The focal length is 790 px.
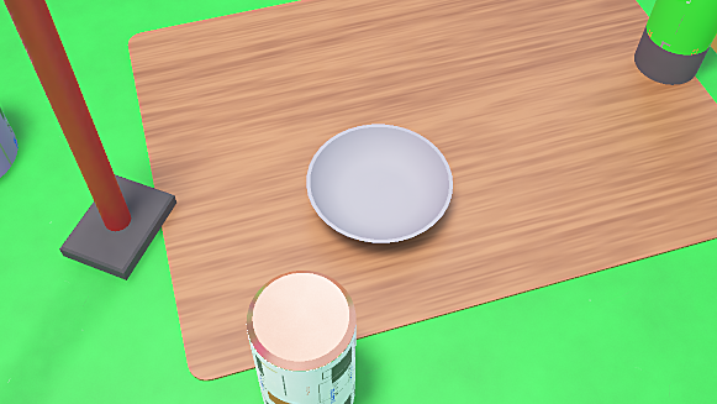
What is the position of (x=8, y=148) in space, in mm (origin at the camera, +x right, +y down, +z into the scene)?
(-303, -46, 672)

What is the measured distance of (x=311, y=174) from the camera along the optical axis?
65.5 cm

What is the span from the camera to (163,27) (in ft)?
2.597

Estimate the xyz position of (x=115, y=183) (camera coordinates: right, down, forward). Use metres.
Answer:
(-0.185, -0.014, 0.594)

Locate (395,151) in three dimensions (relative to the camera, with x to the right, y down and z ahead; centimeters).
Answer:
(3.2, -4.4, 68.7)

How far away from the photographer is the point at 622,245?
25.50 inches

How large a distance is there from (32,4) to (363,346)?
0.331 metres

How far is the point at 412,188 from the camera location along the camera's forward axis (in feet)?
2.207

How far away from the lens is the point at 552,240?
0.650 meters

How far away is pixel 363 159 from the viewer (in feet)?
2.254

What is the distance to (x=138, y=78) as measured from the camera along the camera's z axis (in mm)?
748

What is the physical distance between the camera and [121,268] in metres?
0.613

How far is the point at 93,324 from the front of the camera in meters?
0.605
